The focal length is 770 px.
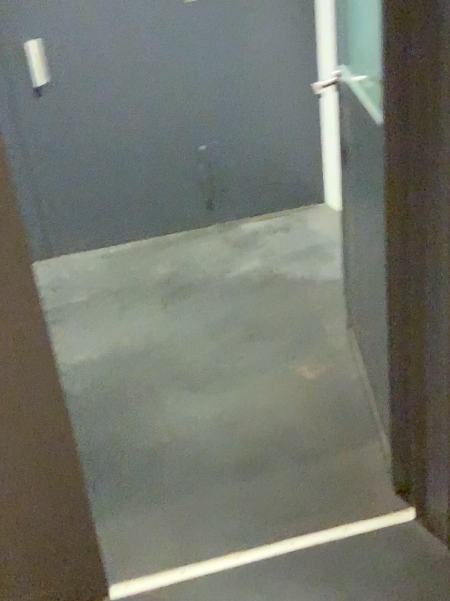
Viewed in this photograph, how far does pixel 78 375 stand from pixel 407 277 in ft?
4.81

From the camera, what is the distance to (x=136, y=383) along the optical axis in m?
2.84

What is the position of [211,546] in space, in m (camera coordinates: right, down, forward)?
(-0.04, 0.66, 2.09)

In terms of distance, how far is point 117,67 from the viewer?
3.70 m

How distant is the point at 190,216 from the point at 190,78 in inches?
28.9

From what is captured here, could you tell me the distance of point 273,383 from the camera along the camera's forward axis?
2.75 m

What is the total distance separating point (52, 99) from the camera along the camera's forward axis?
12.1 feet

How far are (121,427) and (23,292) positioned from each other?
1.12 m

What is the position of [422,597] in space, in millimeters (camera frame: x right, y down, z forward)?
(469, 706, 1887)

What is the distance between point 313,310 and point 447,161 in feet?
5.39

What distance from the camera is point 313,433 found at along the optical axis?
2.46 m

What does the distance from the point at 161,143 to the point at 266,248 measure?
30.7 inches

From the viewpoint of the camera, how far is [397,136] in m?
1.79

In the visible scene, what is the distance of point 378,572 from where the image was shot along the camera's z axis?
1.97 m

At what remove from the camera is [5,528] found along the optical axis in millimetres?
1841

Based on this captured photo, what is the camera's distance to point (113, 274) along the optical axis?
12.2 feet

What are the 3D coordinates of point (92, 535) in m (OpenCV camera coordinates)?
(-0.34, 0.60, 1.99)
